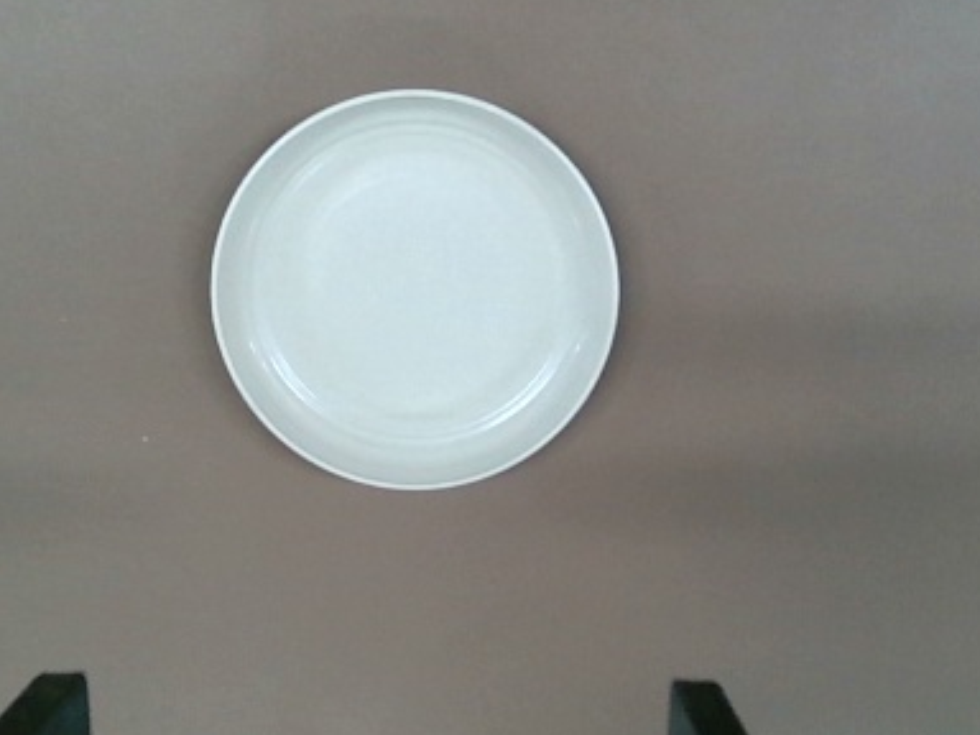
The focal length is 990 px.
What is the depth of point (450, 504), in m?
0.530
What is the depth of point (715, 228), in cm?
49.8
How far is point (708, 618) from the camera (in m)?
0.546
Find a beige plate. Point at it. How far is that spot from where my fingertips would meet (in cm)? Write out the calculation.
Where the fingertips would meet: at (387, 703), depth ≈ 16.4 cm
Beige plate: at (412, 287), depth ≈ 49.9 cm
Ahead = object depth - fingertip depth = 49.9 - 16.4 = 33.5 cm
Right of the fingertips ≈ -1.0 cm
Down from the fingertips ≈ -8.8 cm
Total distance = sqrt(ahead^2 + right^2 + down^2) = sqrt(33.5^2 + (-1.0)^2 + (-8.8)^2) = 34.7 cm
